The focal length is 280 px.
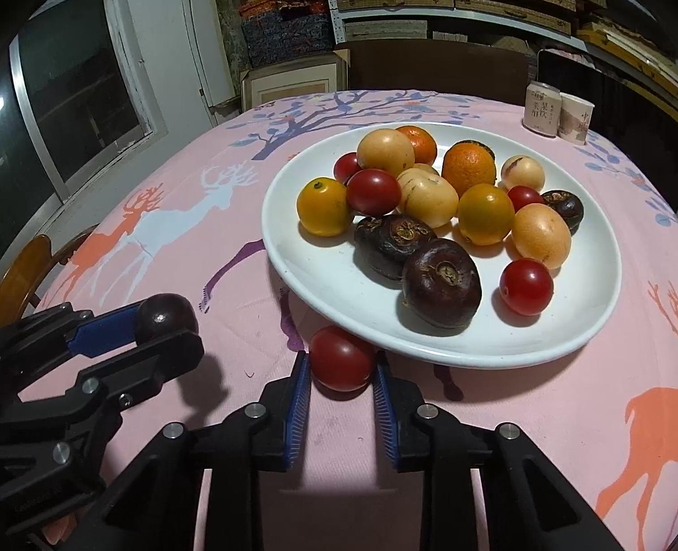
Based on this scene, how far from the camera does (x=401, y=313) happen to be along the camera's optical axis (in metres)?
0.14

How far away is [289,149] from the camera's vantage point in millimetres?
324

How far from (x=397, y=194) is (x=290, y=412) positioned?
123 mm

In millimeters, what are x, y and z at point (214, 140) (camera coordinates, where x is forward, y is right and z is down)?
(419, -223, -246)

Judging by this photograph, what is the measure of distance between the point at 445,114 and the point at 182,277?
444 millimetres

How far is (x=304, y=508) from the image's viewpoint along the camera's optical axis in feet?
0.28

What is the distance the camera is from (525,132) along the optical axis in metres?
0.33

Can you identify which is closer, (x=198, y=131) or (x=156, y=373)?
(x=156, y=373)

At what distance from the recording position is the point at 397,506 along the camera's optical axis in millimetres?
82

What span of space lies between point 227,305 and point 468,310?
14.2 centimetres

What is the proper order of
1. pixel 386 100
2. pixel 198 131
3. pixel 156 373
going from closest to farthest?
1. pixel 156 373
2. pixel 386 100
3. pixel 198 131

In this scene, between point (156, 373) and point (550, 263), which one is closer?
point (156, 373)

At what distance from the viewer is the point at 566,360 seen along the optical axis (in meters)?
0.11

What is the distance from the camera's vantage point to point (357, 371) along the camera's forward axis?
0.11m

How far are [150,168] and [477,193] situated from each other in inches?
56.24

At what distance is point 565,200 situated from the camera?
0.15 meters

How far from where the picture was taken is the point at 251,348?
14.6 centimetres

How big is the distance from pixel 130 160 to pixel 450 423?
1.46 metres

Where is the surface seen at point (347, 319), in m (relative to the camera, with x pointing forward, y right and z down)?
(0.106, 0.003, 0.017)

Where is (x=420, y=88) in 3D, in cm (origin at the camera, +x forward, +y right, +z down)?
(101.5, 36.5, -86.3)

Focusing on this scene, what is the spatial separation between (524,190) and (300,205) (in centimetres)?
15.8

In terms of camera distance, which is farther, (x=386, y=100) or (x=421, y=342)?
(x=386, y=100)

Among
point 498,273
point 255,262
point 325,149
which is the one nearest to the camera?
point 498,273
